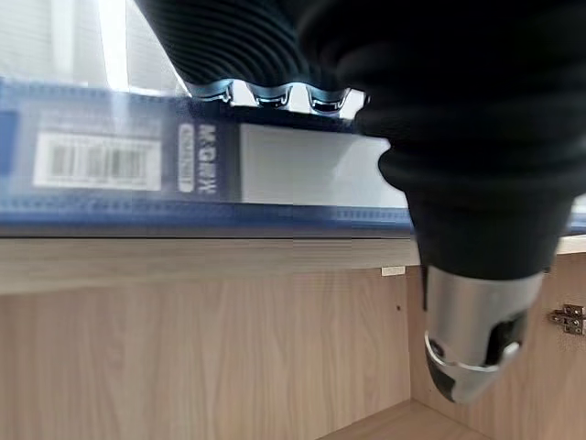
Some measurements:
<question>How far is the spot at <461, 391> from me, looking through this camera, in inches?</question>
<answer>About 3 in.</answer>
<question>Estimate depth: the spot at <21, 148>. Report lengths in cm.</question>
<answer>Approximately 8 cm.</answer>
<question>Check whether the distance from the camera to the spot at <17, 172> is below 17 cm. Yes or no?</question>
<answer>Yes.</answer>
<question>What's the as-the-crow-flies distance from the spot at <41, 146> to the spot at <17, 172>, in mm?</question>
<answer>9 mm or so.</answer>
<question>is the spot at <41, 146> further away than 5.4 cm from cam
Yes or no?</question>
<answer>Yes.</answer>
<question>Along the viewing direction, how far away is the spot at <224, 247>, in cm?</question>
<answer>Roughly 10 cm.</answer>
